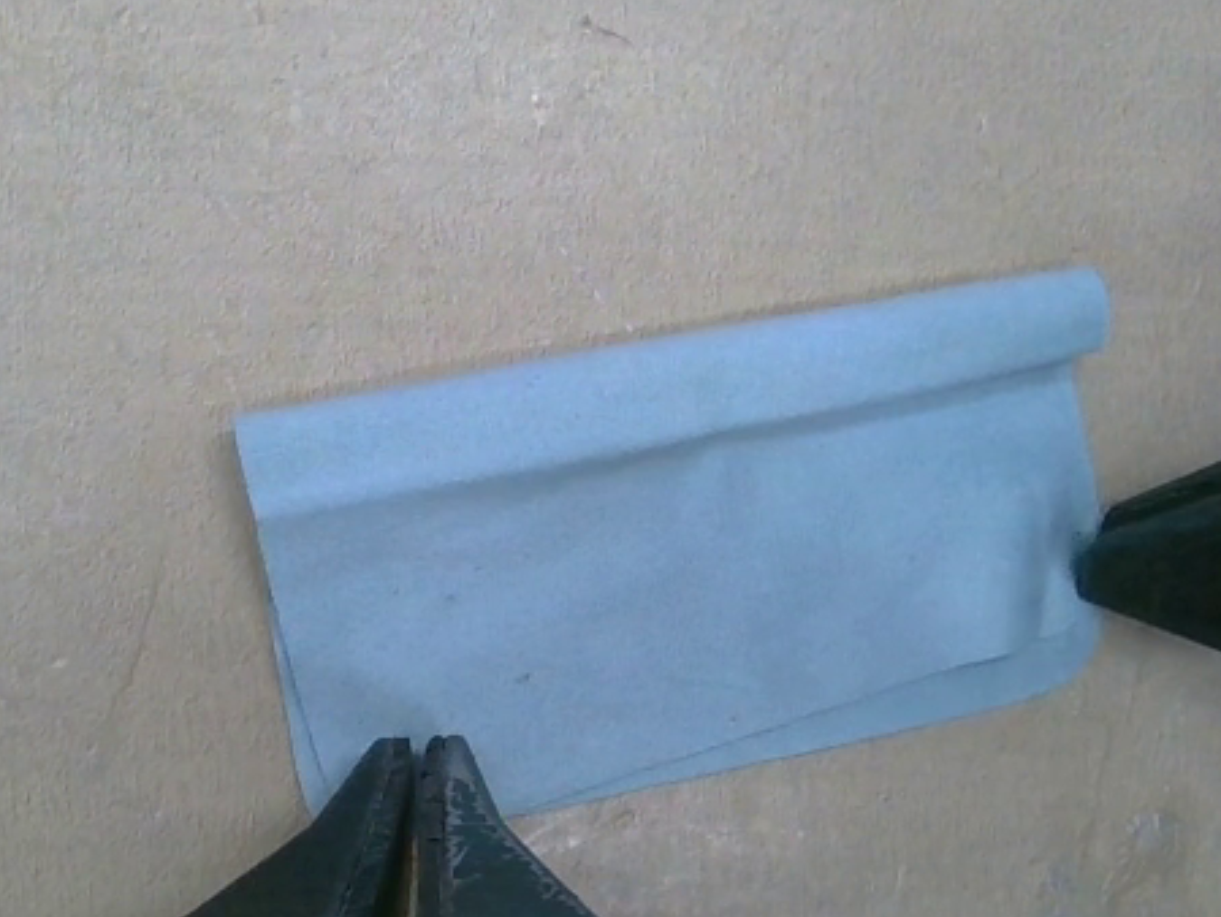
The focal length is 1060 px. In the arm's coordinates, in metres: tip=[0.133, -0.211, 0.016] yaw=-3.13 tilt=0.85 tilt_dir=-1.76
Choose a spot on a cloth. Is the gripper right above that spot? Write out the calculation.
Cloth: at (682, 562)
Going straight down, the gripper lands at: (411, 755)
Gap right in the picture: about 0.041 m
Gap up in the picture: about 0.028 m
Picture right, in the arm's axes = (cos(yaw), sin(yaw)) = (cos(-3.13), sin(-3.13)) = (-1.000, -0.012)
Picture up, in the arm's axes = (-sin(yaw), cos(yaw)) = (0.012, -1.000)
Move = gap right * picture right + gap up * picture up = 0.041 * (-1.000, -0.012) + 0.028 * (0.012, -1.000) = (-0.041, -0.028) m
New position = tip + move = (0.133, -0.211) + (-0.041, -0.028) = (0.092, -0.239) m
Length of the move = sqrt((-0.041)^2 + (-0.028)^2) = 0.050 m
Lined up (within 0.02 m)? 0.050 >= 0.02, so no
